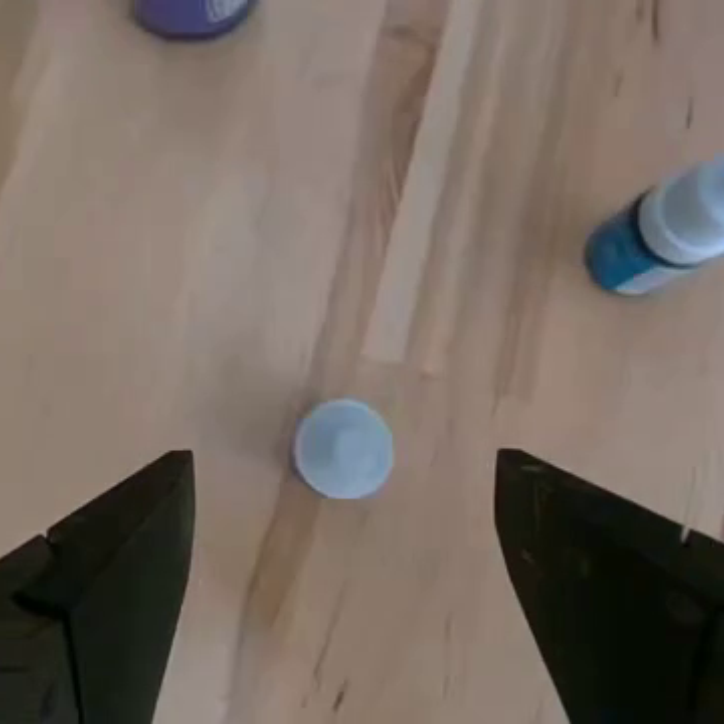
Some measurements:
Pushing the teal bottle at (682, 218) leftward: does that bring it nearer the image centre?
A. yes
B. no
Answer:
A. yes
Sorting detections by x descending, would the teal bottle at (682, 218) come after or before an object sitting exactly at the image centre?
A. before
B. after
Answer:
A. before
